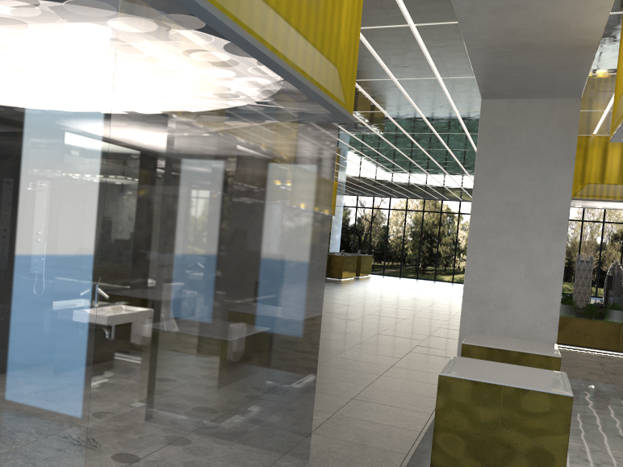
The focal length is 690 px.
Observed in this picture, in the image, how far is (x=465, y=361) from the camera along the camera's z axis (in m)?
9.07

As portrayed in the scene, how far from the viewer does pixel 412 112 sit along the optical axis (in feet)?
61.0

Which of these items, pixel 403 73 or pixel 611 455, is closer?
pixel 611 455

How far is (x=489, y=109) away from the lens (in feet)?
45.6

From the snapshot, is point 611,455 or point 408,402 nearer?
point 611,455

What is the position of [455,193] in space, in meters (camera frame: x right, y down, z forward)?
(8.57, -2.46, 45.35)

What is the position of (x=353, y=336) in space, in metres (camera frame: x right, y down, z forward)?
(1.04, 2.72, 18.65)

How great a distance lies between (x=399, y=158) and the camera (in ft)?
94.4

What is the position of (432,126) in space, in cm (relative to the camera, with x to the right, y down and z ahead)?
(329, -300, 2059)

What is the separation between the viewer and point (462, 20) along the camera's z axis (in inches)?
362

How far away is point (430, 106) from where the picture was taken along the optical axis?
58.2 ft

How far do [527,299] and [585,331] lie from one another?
8.45 meters

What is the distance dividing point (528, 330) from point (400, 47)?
18.4 ft

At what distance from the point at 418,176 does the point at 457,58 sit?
2281 centimetres

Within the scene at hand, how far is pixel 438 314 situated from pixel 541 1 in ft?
65.5

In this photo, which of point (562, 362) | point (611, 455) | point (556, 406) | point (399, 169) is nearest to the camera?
point (556, 406)

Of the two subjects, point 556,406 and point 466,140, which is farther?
point 466,140

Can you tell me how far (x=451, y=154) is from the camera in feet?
87.8

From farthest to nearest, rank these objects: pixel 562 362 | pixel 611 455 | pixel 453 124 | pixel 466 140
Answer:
1. pixel 466 140
2. pixel 453 124
3. pixel 562 362
4. pixel 611 455

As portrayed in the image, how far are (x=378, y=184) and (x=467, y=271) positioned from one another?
94.2 feet

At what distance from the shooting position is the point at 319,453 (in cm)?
825

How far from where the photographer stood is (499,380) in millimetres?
8031

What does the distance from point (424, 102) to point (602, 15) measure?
8312mm
